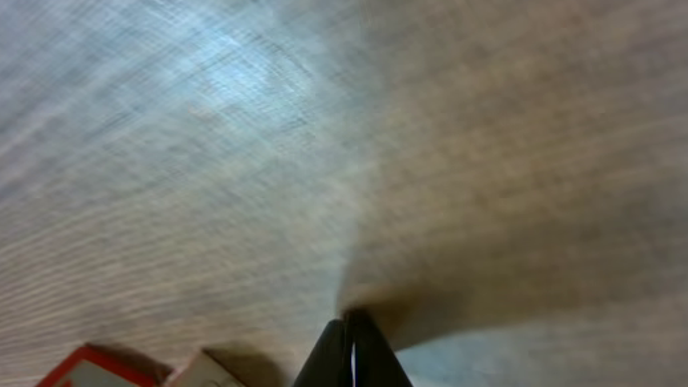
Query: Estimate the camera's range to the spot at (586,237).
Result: 6.9 cm
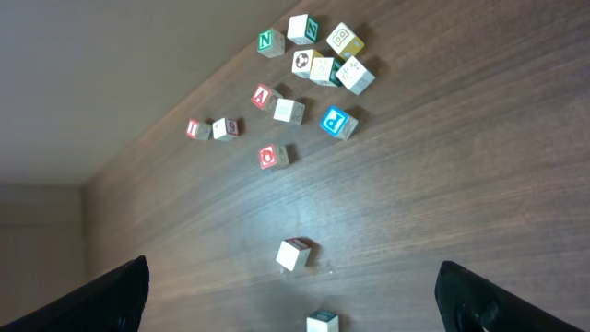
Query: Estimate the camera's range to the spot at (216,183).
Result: 53.0 cm
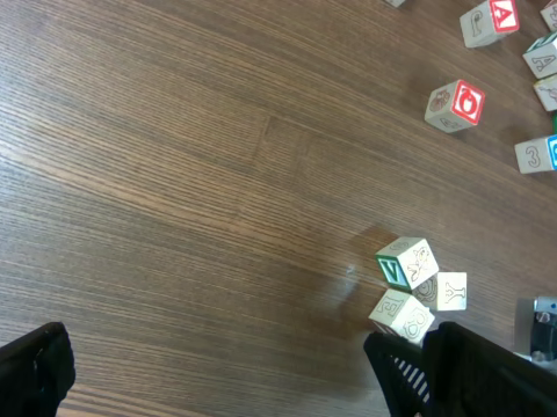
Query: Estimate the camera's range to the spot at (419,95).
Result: 34.0 cm
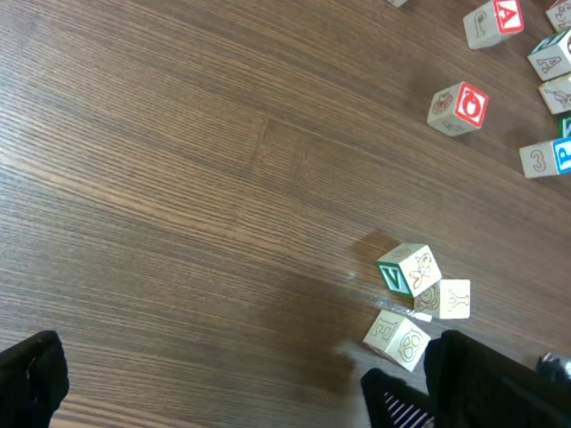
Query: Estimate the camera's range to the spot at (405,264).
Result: 29.1 cm
